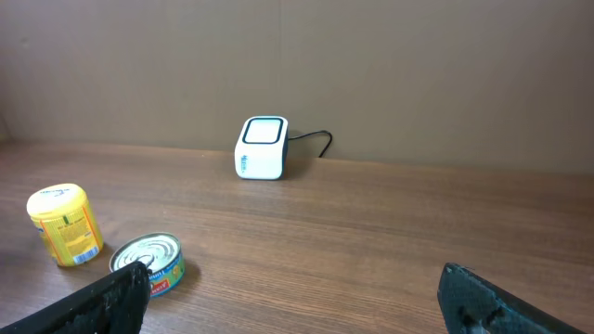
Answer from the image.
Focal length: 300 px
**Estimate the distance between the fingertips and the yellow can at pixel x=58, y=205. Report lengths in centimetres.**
From the fingertips, the distance to the yellow can at pixel x=58, y=205 comes to 35.9 centimetres.

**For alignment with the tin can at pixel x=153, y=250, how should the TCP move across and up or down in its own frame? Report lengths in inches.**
Aligning the claw with the tin can at pixel x=153, y=250 in the gripper's own frame takes 6.3 inches to the left and 6.2 inches down.

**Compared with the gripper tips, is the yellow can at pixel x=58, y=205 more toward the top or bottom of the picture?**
The yellow can at pixel x=58, y=205 is closer to the top edge than the gripper tips.

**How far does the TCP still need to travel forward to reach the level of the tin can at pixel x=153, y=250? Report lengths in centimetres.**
The approach depth from the fingertips to the tin can at pixel x=153, y=250 is about 19.7 centimetres.

